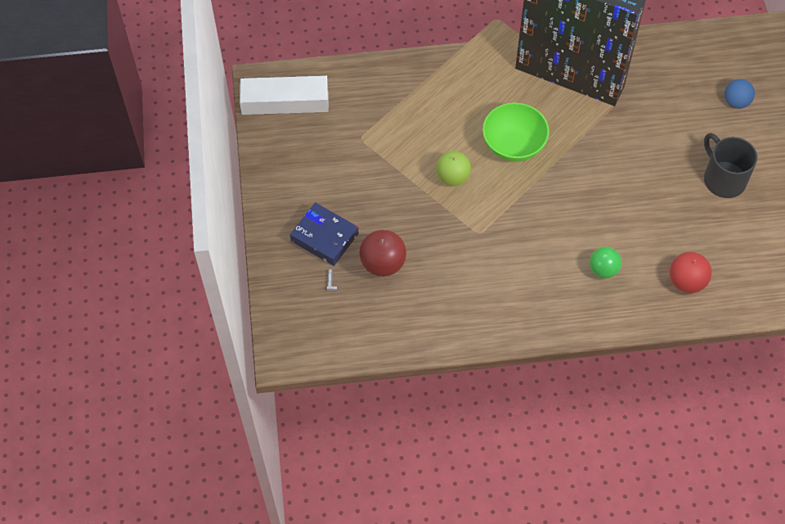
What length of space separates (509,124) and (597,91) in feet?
0.597

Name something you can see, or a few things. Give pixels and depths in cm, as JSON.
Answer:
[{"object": "ball", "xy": [739, 93], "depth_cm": 255.3}]

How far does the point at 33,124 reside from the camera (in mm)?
3417

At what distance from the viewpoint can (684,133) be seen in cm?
257.1

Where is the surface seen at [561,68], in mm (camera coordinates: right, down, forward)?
(323, -370, 2577)

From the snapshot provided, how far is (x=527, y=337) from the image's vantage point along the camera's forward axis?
237.2cm

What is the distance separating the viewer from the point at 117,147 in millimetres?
3553

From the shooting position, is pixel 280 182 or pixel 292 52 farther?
pixel 292 52

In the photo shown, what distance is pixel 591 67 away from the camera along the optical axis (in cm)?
253.3

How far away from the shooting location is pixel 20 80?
10.679 feet

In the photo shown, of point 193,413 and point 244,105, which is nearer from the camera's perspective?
point 244,105

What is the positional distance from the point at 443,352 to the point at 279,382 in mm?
291

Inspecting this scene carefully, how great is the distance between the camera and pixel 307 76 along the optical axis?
2.587 meters

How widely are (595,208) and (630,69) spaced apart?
12.92 inches

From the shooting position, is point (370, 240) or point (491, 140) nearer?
point (370, 240)

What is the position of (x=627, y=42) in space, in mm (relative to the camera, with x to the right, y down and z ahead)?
(424, -394, 2428)

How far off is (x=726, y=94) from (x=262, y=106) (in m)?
0.885

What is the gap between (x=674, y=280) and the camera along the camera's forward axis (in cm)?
238.0
